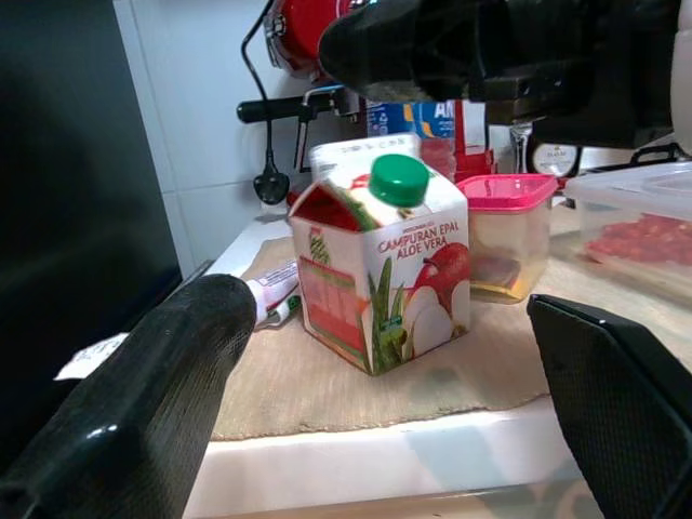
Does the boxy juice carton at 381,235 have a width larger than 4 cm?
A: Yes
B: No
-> A
